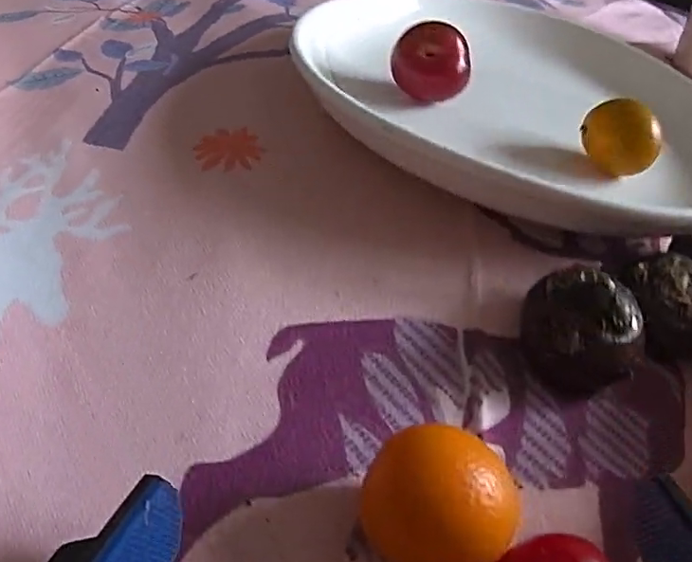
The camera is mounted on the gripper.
### Kindly provide the distance between the surface at (45,271) and the surface at (285,462). In millimeters, please.
112 millimeters

### What's the distance to the surface at (45,271) from the camera position, in millimeters?
188 millimeters

### How far is the surface at (447,474) from where the picture was taken, in millimeters?
114 millimeters

